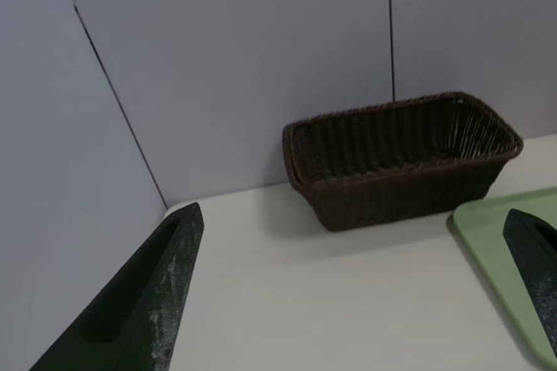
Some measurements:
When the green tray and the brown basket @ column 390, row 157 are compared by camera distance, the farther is the brown basket.
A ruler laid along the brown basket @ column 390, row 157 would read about 11.4 inches.
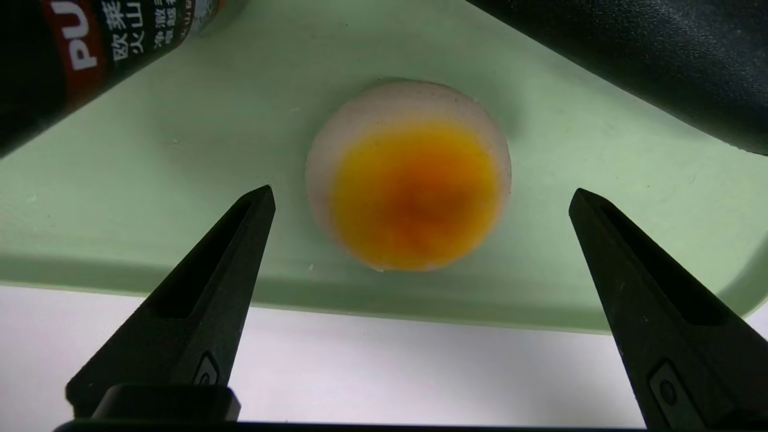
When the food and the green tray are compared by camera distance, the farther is the green tray.
